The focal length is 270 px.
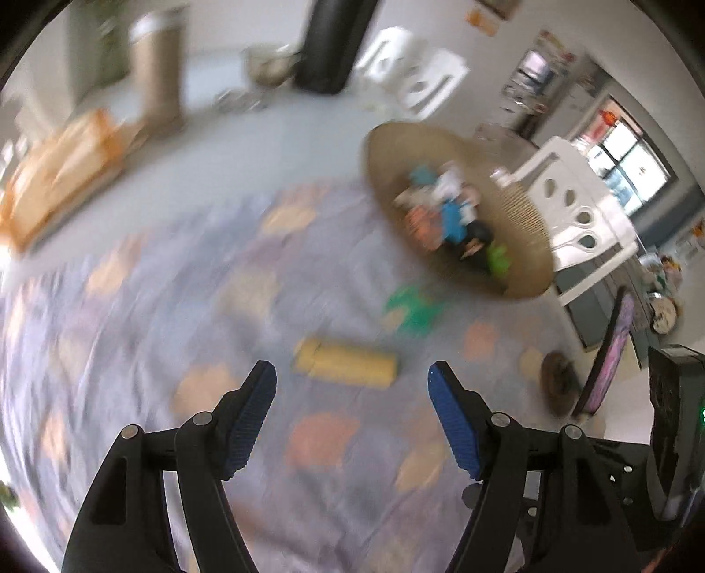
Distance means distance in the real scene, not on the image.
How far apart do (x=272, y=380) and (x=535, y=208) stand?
38.5 centimetres

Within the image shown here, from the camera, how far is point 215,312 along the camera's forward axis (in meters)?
0.197

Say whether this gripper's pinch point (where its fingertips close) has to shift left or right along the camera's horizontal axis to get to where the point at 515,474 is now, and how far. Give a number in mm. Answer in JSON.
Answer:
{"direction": "right", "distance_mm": 42}

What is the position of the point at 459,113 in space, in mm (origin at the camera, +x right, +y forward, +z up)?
(625, 1212, 1040)

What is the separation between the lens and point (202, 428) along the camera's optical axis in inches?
2.55

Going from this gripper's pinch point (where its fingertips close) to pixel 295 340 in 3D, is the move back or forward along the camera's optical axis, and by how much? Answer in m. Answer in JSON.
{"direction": "forward", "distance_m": 0.079}

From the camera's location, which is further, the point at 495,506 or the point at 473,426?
the point at 473,426

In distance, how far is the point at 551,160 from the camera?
1.658 ft

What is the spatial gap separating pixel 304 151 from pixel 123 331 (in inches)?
11.67

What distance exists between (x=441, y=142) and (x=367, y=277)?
236 millimetres

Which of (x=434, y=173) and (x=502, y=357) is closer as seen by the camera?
(x=502, y=357)

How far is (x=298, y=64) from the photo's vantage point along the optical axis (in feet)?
1.192

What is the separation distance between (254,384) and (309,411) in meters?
0.111

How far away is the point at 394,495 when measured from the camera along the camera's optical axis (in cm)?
17.2

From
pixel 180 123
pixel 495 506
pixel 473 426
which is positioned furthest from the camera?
pixel 180 123

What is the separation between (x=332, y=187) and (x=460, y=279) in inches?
7.10

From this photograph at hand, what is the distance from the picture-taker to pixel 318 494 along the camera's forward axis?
0.523 ft

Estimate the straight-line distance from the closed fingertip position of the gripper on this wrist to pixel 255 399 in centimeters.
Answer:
5.5

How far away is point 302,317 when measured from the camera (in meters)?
0.219

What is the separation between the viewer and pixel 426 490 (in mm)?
179

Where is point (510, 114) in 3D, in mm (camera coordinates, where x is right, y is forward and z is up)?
(2516, 2992, 2826)

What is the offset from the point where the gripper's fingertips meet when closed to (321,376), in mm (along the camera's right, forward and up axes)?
(-22, 72, -28)

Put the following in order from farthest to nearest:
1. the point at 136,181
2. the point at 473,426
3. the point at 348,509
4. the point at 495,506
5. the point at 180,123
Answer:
the point at 180,123, the point at 136,181, the point at 348,509, the point at 473,426, the point at 495,506

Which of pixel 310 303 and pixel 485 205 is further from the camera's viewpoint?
pixel 485 205

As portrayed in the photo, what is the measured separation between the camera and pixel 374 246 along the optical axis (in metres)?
0.273

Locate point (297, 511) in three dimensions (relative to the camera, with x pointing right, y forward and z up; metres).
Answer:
(-0.039, 0.148, -0.158)

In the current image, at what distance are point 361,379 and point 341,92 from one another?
1.734 feet
